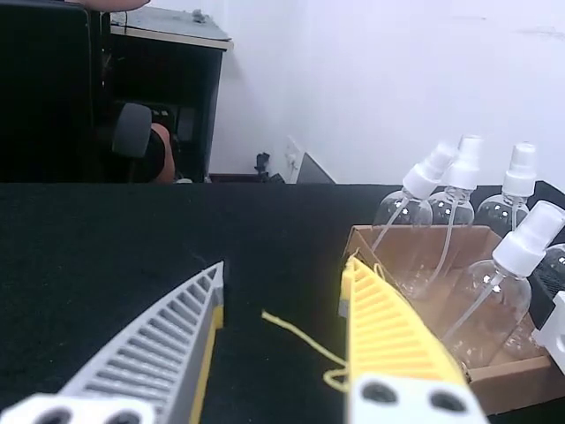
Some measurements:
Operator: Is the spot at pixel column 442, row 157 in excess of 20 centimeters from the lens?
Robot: yes
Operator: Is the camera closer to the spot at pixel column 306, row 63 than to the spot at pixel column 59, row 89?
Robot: no
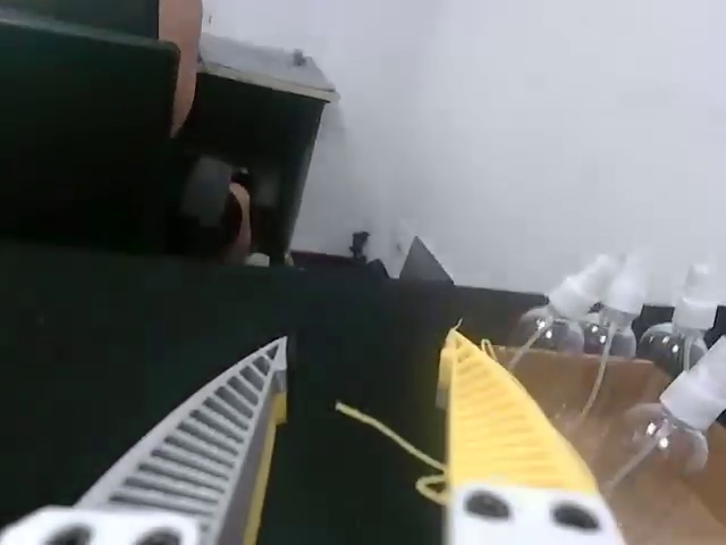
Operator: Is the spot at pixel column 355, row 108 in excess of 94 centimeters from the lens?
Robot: yes
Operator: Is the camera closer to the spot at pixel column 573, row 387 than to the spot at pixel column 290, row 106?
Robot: yes
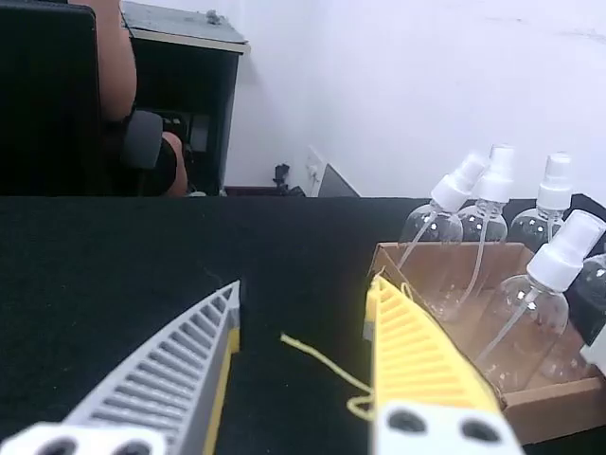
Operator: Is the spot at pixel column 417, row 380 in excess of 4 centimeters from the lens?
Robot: yes
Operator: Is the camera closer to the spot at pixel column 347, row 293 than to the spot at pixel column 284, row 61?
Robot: yes
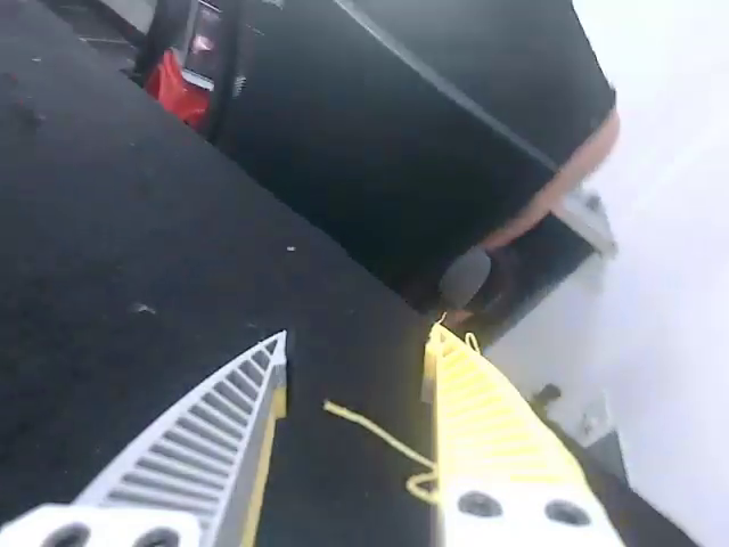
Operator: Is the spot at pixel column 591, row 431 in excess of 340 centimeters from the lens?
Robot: no
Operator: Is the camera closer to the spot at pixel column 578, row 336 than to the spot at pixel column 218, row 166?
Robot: no
